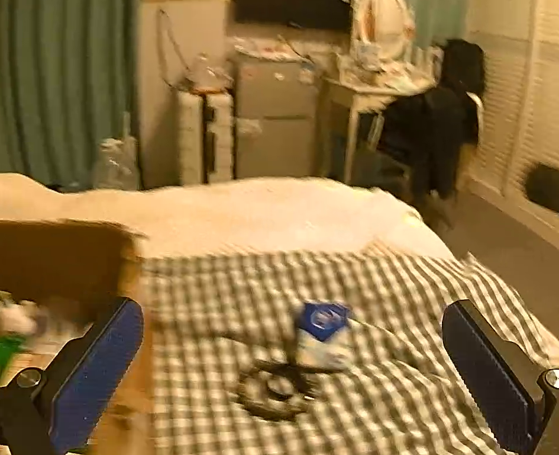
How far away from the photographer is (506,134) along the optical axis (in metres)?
2.04

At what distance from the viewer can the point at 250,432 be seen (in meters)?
0.29

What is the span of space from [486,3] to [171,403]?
282.3cm

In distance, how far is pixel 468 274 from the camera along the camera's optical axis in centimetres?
44.5

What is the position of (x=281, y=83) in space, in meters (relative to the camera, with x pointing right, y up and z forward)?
(0.006, 0.732, 1.761)

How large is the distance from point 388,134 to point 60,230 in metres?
1.64

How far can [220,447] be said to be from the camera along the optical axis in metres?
0.27

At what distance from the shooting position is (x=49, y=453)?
0.156 ft

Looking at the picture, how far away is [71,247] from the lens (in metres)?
0.30

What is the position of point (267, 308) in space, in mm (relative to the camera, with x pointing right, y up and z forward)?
(-14, -92, 407)

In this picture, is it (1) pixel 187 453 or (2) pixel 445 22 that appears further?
(2) pixel 445 22

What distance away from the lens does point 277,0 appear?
5.887 ft

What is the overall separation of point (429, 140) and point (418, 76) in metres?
0.97

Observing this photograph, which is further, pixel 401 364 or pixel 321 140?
pixel 321 140

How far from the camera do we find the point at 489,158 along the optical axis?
2228mm

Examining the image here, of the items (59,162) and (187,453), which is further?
(59,162)

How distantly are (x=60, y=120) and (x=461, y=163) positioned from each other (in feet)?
7.32

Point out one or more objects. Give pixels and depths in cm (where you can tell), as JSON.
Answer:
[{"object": "pack", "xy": [322, 334], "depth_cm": 37.2}, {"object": "ring", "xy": [274, 390]}]
